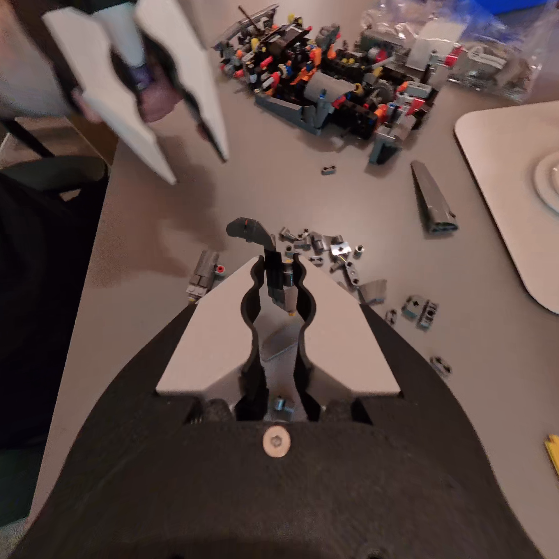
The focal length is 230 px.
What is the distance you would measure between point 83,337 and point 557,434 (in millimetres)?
364

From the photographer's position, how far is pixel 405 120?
0.223 m

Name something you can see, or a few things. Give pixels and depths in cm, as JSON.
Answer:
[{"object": "small dark grey brick assembly", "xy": [274, 272], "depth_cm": 14.4}, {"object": "grey table", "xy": [272, 196], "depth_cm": 24.3}, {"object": "large colourful brick model", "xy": [317, 78], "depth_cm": 23.1}]

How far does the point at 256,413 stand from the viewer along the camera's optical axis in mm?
175

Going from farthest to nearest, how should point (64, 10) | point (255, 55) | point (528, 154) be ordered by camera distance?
point (255, 55) → point (528, 154) → point (64, 10)

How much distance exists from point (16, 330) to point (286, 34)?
0.426 meters

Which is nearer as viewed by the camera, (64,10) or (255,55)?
(64,10)

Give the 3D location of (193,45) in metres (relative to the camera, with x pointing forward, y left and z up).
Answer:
(0.150, 0.055, 0.150)

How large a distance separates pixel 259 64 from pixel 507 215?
1.050ft

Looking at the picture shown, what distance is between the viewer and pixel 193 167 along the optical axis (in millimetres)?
266

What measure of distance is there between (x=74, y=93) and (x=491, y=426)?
1.170 feet

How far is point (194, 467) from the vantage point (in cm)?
4.5

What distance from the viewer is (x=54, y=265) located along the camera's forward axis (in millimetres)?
268

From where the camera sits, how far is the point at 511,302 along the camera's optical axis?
0.615 feet

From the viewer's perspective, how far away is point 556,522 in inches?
5.54

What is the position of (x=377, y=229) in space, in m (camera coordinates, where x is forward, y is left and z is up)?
(0.220, -0.092, 0.047)

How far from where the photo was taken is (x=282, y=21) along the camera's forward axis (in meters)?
0.354

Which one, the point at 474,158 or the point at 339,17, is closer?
the point at 474,158
